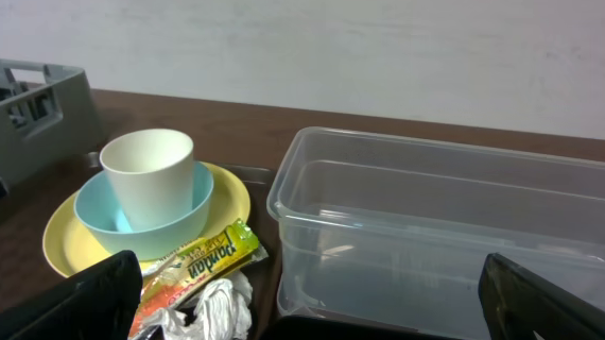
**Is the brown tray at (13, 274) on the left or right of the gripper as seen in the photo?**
Left

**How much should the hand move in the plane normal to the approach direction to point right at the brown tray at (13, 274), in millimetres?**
Left: 246 millimeters, down: 137 millimeters

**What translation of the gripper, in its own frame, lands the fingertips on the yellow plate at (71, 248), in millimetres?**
Left: 210 millimeters, down: 129 millimeters, forward: 170 millimeters

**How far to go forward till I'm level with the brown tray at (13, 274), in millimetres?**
145 millimeters

